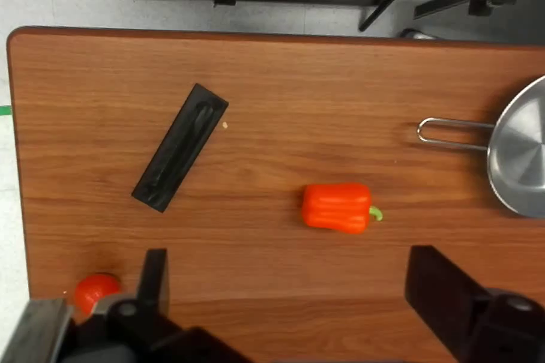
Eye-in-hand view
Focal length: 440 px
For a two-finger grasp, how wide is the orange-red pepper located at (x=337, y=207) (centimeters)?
4.4 cm

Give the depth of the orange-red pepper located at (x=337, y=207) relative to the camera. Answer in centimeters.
39.1 cm

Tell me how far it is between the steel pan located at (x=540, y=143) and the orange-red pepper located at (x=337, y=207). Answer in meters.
0.207 m

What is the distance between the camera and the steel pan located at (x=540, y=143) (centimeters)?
41.4 cm

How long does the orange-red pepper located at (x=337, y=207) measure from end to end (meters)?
0.063 m

